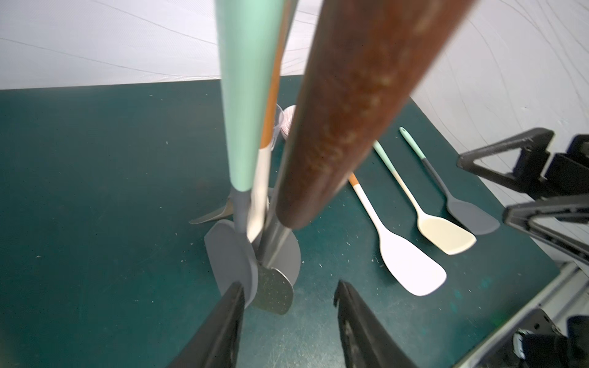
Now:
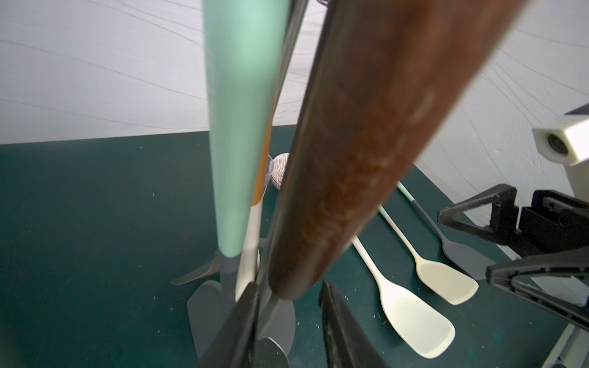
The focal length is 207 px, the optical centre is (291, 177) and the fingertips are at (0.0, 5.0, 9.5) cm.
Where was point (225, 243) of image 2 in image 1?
[237, 176]
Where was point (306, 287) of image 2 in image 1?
[311, 215]
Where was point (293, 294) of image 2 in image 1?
[298, 222]
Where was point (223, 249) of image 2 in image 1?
[235, 183]
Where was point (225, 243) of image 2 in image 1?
[237, 177]
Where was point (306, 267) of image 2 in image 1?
[310, 194]
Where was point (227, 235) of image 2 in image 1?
[238, 168]
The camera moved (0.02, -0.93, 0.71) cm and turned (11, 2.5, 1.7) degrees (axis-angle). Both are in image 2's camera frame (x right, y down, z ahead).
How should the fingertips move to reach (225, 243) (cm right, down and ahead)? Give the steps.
In image 1: (237, 176)
Lens distortion: small, but non-square pixels can throw off triangulation
Depth ≈ 10.0 cm
Right of the camera ≈ -3.2 cm
Down from the camera ≈ 3.0 cm
Offset = (right, down, depth) − fingertips = (-3.2, 3.0, 10.0) − (0.0, 5.0, 9.5) = (-3.2, -2.0, 0.5) cm
If I closed now, would that point be between the fingertips? maybe
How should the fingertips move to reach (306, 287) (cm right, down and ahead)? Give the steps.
In image 1: (311, 215)
Lens distortion: small, but non-square pixels can throw off triangulation
Depth ≈ 8.2 cm
Right of the camera ≈ 0.6 cm
Down from the camera ≈ 4.1 cm
Offset = (right, down, depth) − fingertips = (0.6, 4.1, 8.2) − (0.0, 5.0, 9.5) = (0.6, -0.9, -1.3) cm
If I closed now, would that point be between the fingertips? maybe
